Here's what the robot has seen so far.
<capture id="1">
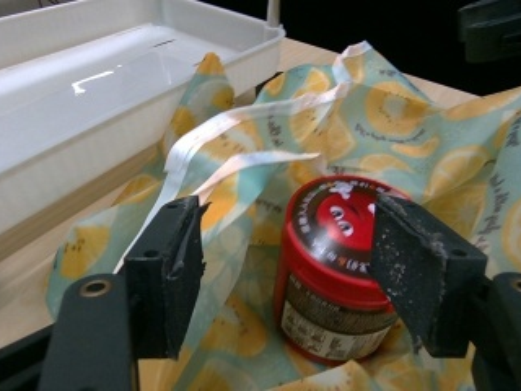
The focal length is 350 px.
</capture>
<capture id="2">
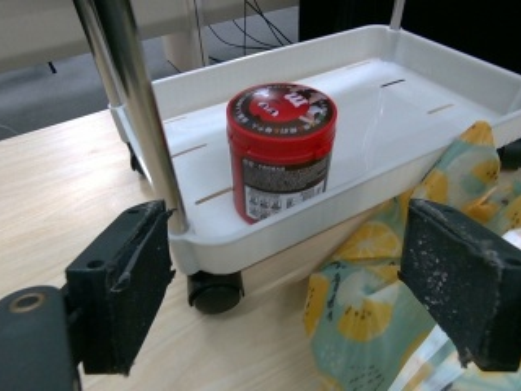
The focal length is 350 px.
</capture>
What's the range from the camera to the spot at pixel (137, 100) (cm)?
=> 13.6 centimeters
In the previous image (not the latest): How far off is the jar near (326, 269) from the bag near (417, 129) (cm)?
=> 15.7 centimeters
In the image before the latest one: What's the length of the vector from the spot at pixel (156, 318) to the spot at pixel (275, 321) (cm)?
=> 12.7 centimeters
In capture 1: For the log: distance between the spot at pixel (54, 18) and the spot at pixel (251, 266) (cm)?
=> 31.4 centimeters
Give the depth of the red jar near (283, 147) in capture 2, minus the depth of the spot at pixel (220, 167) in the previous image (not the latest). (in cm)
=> 3.7 centimeters
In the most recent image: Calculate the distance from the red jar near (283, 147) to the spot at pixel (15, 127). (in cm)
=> 181.2 centimeters
